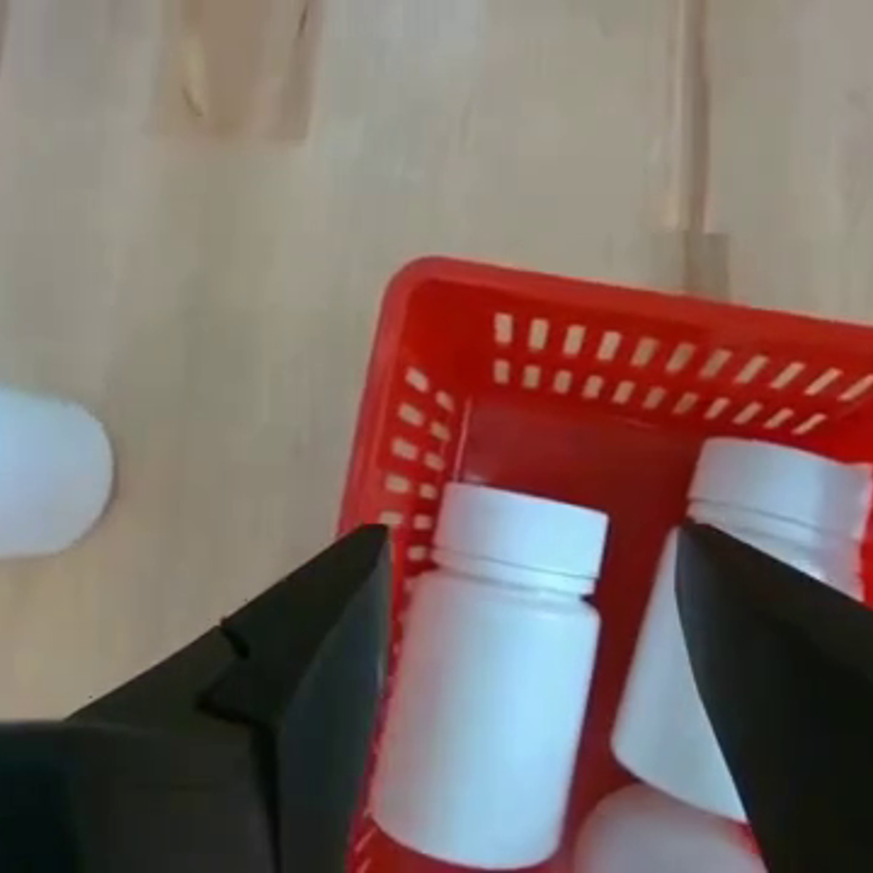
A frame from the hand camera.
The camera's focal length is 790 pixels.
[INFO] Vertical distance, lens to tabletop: 196 millimetres
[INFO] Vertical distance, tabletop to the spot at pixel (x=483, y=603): 41 millimetres
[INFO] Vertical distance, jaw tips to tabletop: 85 millimetres
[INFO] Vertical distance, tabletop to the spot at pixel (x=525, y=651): 40 millimetres
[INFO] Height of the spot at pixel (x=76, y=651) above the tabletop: 0 millimetres
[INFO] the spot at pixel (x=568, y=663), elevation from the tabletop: 36 millimetres
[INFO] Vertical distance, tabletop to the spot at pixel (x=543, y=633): 39 millimetres
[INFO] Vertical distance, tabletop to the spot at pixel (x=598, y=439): 0 millimetres
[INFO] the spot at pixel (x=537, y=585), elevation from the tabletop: 38 millimetres
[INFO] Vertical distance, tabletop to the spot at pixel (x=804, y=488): 40 millimetres
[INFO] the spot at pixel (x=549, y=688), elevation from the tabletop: 38 millimetres
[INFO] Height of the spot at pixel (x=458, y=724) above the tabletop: 41 millimetres
